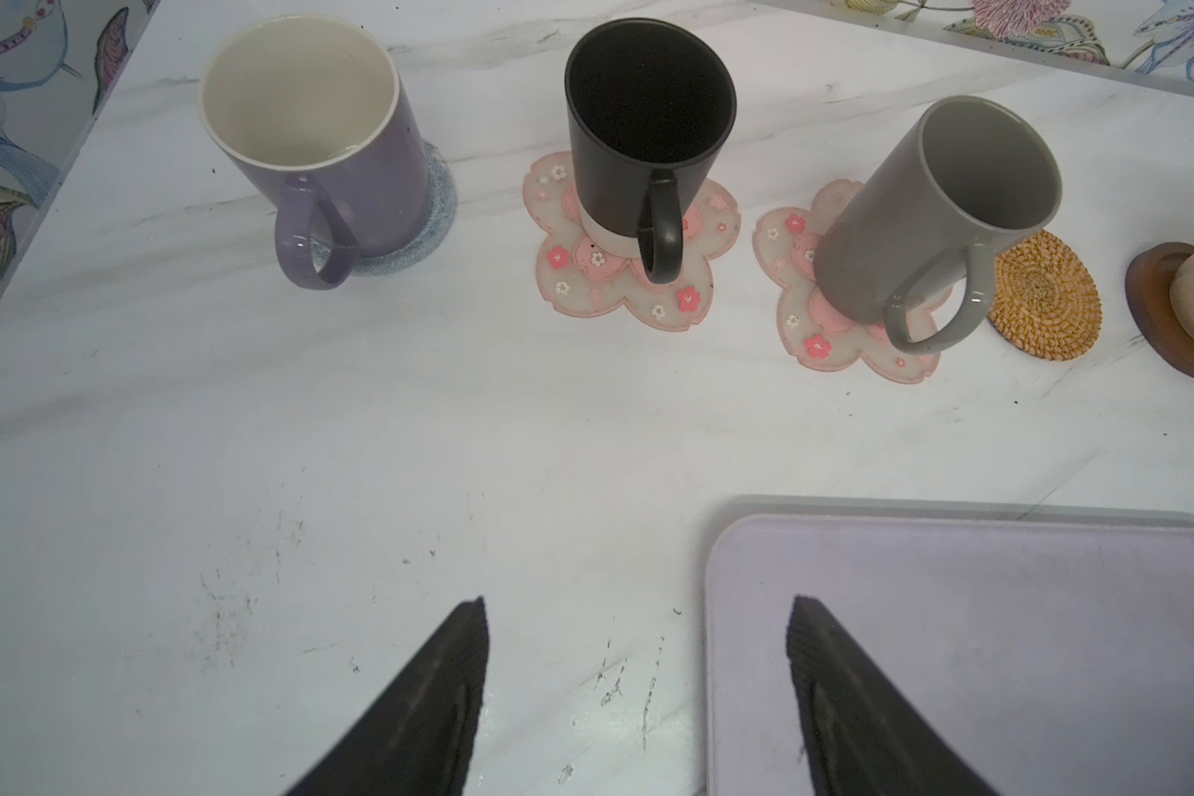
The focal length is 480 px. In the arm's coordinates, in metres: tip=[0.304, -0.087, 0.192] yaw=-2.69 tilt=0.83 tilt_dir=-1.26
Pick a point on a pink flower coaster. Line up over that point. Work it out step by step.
Pink flower coaster: at (588, 280)
Going straight down, the gripper lands at: (590, 575)
Gap right in the image ≈ -0.008 m
Gap up in the image ≈ 0.167 m
Image right, in the arm's axes = (cos(yaw), sin(yaw)) = (cos(-2.69), sin(-2.69)) = (-0.900, -0.436)
Image up, in the arm's axes = (-sin(yaw), cos(yaw)) = (0.436, -0.900)
Move = gap right × image right + gap up × image up = -0.008 × (-0.900, -0.436) + 0.167 × (0.436, -0.900) = (0.080, -0.147) m
Goal = tip + move = (0.304, -0.087) + (0.080, -0.147) = (0.384, -0.234) m
Distance to move = √(0.080² + (-0.147)²) = 0.167 m
Lined up before moving (within 0.02 m)? 0.167 ≥ 0.02, so no
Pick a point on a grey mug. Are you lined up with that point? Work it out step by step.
Grey mug: at (930, 245)
Going straight down, the gripper lands at: (590, 575)
Gap right in the image ≈ 0.169 m
Gap up in the image ≈ 0.154 m
Image right, in the arm's axes = (cos(yaw), sin(yaw)) = (cos(-2.69), sin(-2.69)) = (-0.900, -0.436)
Image up, in the arm's axes = (-sin(yaw), cos(yaw)) = (0.436, -0.900)
Move = gap right × image right + gap up × image up = 0.169 × (-0.900, -0.436) + 0.154 × (0.436, -0.900) = (-0.085, -0.212) m
Goal = tip + move = (0.304, -0.087) + (-0.085, -0.212) = (0.219, -0.299) m
Distance to move = √((-0.085)² + (-0.212)²) = 0.228 m
Lined up (within 0.02 m)? 0.228 ≥ 0.02, so no
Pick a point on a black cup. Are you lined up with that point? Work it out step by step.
Black cup: at (650, 84)
Going straight down, the gripper lands at: (590, 575)
Gap right in the image ≈ 0.021 m
Gap up in the image ≈ 0.249 m
Image right, in the arm's axes = (cos(yaw), sin(yaw)) = (cos(-2.69), sin(-2.69)) = (-0.900, -0.436)
Image up, in the arm's axes = (-sin(yaw), cos(yaw)) = (0.436, -0.900)
Move = gap right × image right + gap up × image up = 0.021 × (-0.900, -0.436) + 0.249 × (0.436, -0.900) = (0.090, -0.233) m
Goal = tip + move = (0.304, -0.087) + (0.090, -0.233) = (0.394, -0.320) m
Distance to move = √(0.090² + (-0.233)²) = 0.250 m
Lined up (within 0.02 m)? 0.250 ≥ 0.02, so no
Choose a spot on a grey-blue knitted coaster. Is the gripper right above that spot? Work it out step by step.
Grey-blue knitted coaster: at (412, 253)
Going straight down, the gripper lands at: (590, 575)
Gap right in the image ≈ -0.119 m
Gap up in the image ≈ 0.177 m
Image right, in the arm's axes = (cos(yaw), sin(yaw)) = (cos(-2.69), sin(-2.69)) = (-0.900, -0.436)
Image up, in the arm's axes = (-sin(yaw), cos(yaw)) = (0.436, -0.900)
Move = gap right × image right + gap up × image up = -0.119 × (-0.900, -0.436) + 0.177 × (0.436, -0.900) = (0.184, -0.107) m
Goal = tip + move = (0.304, -0.087) + (0.184, -0.107) = (0.488, -0.194) m
Distance to move = √(0.184² + (-0.107)²) = 0.213 m
Lined up (within 0.02 m)? 0.213 ≥ 0.02, so no
